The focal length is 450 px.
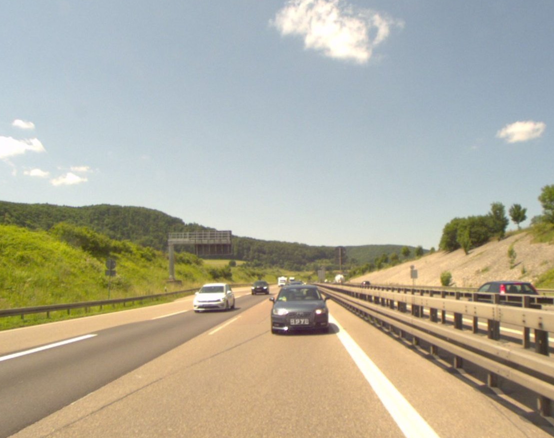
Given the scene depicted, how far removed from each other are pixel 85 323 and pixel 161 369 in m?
13.6

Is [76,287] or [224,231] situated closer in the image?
[76,287]

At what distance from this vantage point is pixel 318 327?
1324 centimetres

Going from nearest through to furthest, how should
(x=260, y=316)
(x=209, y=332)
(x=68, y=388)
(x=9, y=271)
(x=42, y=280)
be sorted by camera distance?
1. (x=68, y=388)
2. (x=209, y=332)
3. (x=260, y=316)
4. (x=9, y=271)
5. (x=42, y=280)

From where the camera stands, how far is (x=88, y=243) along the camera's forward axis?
5200 cm

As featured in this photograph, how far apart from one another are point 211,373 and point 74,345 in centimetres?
709

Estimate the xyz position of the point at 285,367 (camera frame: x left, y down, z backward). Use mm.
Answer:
(-176, 2879, -8455)

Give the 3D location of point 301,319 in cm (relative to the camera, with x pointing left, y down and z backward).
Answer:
(-74, 299, -1309)

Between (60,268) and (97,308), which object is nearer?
(97,308)

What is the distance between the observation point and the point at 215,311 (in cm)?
2371

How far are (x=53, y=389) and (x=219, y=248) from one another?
198 feet

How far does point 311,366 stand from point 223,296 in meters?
16.3

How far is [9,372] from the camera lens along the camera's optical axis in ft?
29.3

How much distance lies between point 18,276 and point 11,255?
5.41 m

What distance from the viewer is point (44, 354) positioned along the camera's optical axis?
37.3 feet

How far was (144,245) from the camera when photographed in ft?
236

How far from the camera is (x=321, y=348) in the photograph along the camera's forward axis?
10.4 m

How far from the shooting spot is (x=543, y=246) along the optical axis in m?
55.8

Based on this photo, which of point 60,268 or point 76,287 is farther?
point 60,268

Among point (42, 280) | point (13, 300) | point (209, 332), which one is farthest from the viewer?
point (42, 280)

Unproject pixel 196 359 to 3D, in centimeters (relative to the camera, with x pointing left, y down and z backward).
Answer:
(173, 308, -964)

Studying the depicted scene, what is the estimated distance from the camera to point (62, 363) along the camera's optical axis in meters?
9.96

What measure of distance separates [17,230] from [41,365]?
1479 inches
